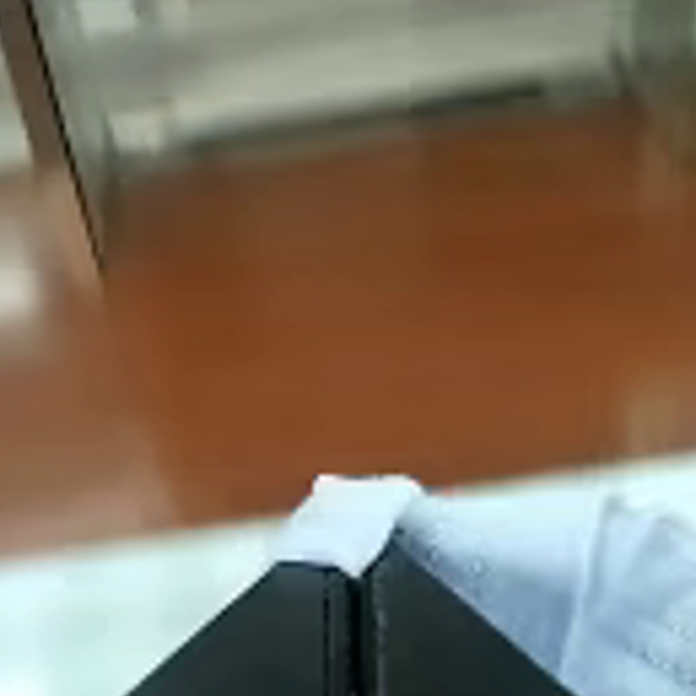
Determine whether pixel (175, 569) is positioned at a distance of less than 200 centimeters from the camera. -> Yes.
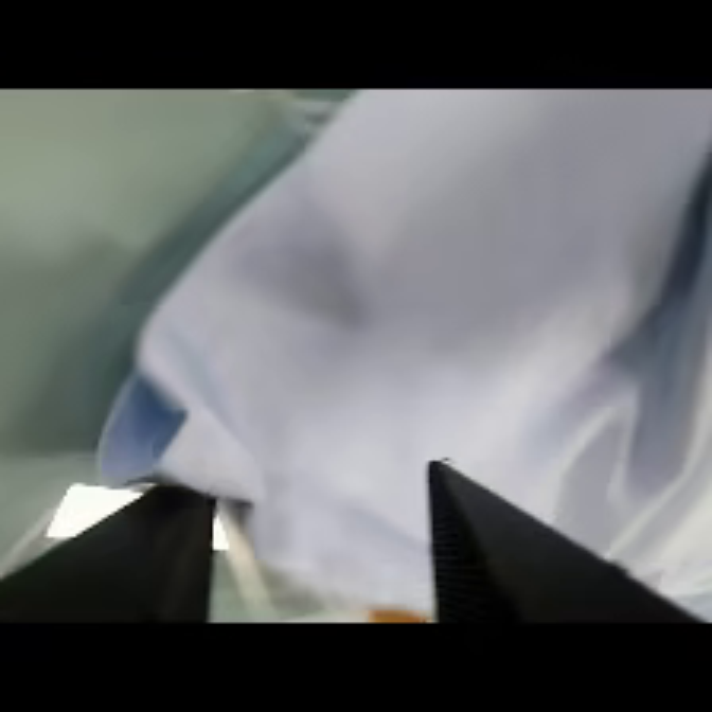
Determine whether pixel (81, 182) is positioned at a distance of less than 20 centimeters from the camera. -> Yes.
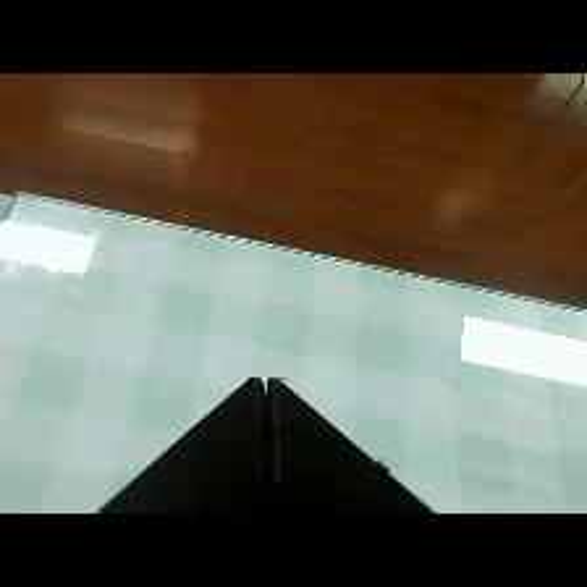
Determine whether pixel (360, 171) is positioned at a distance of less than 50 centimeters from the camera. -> No.
